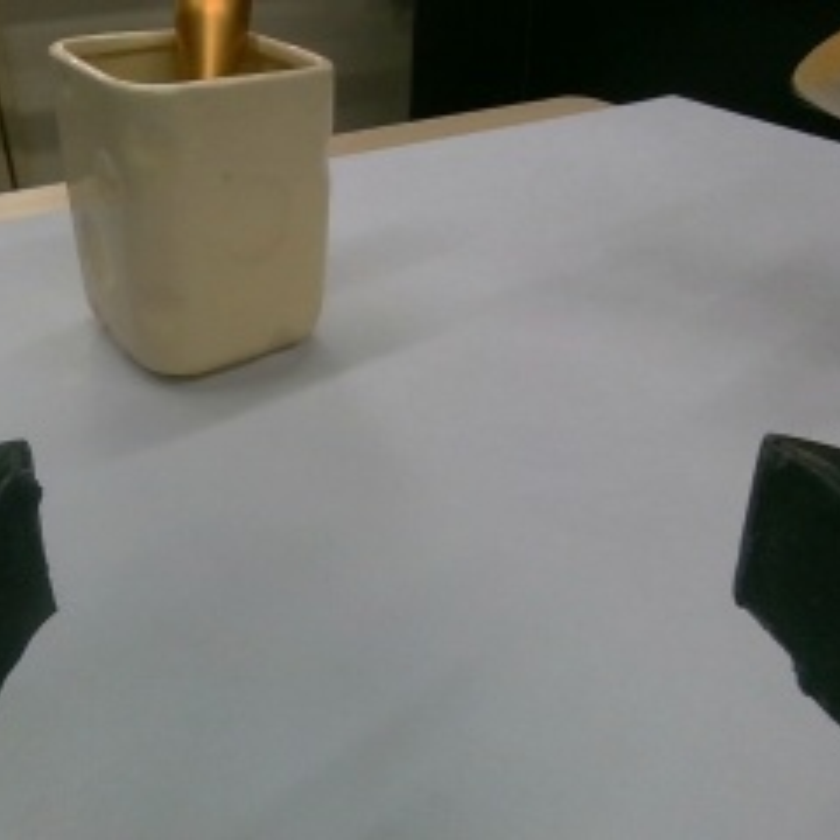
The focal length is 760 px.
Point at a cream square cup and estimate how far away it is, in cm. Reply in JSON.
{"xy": [194, 155], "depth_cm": 23.8}
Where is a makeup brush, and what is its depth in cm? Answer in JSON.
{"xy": [204, 43], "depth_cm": 27.7}
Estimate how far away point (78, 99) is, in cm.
24.7
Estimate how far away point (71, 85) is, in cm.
24.9
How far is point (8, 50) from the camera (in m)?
1.346
